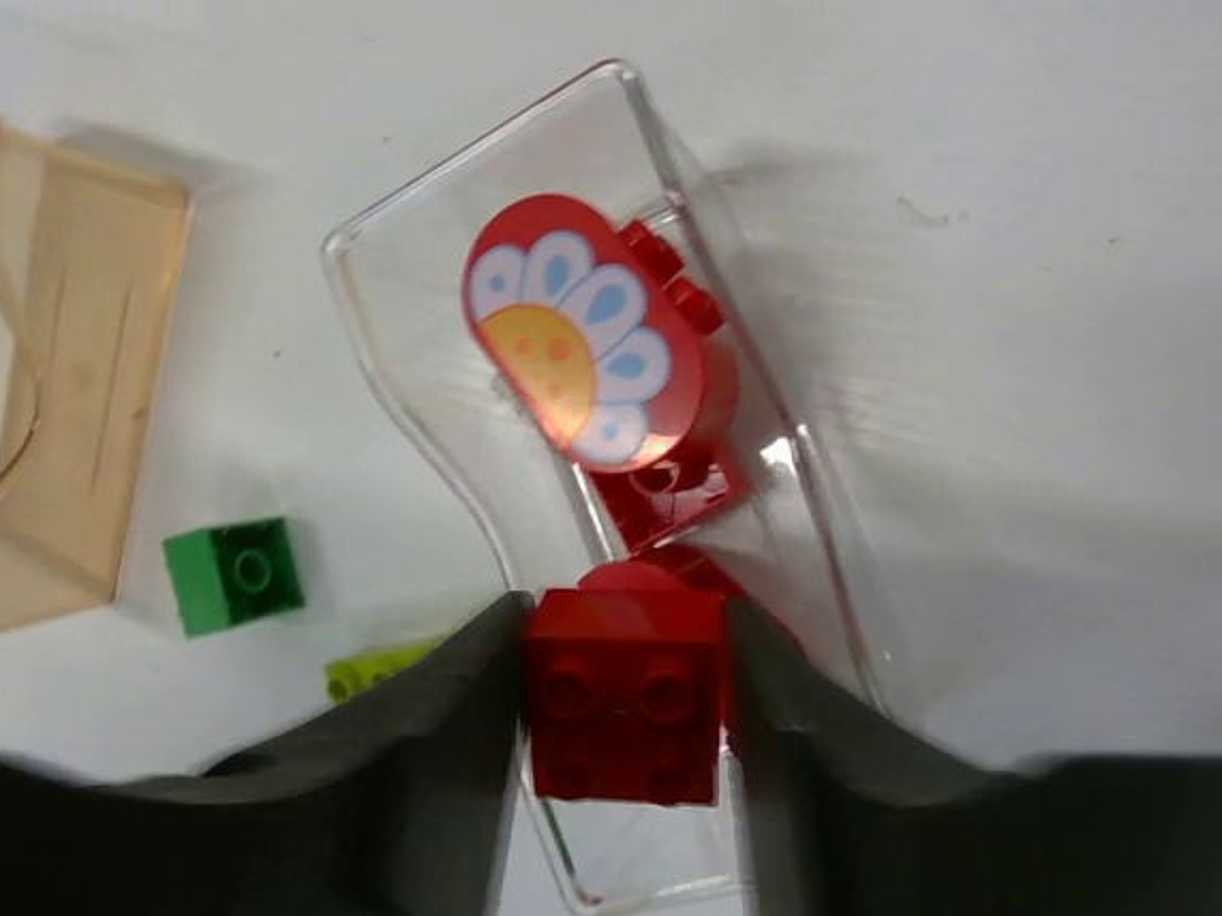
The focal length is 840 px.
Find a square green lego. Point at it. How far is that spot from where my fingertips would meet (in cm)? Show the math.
Where the fingertips would meet: pixel (625, 615), depth: about 14.9 cm
Square green lego: pixel (234, 572), depth: about 25.5 cm
Ahead = object depth - fingertip depth = 25.5 - 14.9 = 10.6 cm
Right of the fingertips: about -12.4 cm
Down from the fingertips: about 0.1 cm
Total distance = sqrt(ahead^2 + right^2 + down^2) = sqrt(10.6^2 + (-12.4)^2 + 0.1^2) = 16.3 cm
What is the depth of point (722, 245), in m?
0.219
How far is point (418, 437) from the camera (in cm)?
25.5
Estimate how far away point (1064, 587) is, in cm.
19.9
